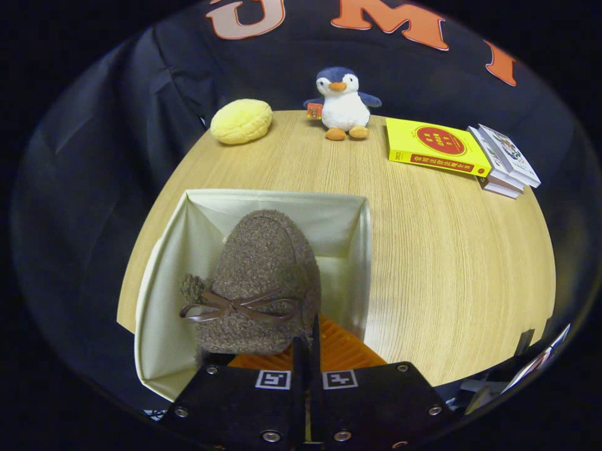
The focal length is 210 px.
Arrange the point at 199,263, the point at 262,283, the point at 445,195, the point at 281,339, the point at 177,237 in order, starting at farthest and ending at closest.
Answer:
the point at 445,195, the point at 199,263, the point at 177,237, the point at 262,283, the point at 281,339

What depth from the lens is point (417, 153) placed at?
37.6 cm

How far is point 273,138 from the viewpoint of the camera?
1.653 ft

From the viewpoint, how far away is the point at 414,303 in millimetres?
260

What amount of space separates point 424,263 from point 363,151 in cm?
31.7

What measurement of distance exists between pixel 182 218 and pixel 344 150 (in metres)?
0.39

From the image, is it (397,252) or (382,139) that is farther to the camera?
(382,139)

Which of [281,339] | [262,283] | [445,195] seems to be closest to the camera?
[281,339]

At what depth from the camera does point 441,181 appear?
0.38 meters

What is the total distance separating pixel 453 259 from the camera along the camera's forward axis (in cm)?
28.6

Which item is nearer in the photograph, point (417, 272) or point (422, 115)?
point (417, 272)

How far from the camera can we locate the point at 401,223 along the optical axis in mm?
337

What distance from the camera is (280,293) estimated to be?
0.12 m

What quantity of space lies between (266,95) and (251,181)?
0.55 meters

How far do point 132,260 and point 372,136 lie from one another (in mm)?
687

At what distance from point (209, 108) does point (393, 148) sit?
2.815 ft

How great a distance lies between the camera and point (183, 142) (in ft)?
2.66

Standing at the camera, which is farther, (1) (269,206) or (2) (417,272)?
(2) (417,272)

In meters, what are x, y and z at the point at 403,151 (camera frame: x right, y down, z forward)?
(0.223, -0.190, 0.386)

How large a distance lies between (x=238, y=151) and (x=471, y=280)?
61.6 cm

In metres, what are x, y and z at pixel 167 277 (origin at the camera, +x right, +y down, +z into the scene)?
(-0.146, 0.063, 0.182)

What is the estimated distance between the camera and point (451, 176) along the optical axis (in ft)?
1.26

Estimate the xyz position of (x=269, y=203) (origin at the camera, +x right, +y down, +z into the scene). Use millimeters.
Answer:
(-32, -26, 205)
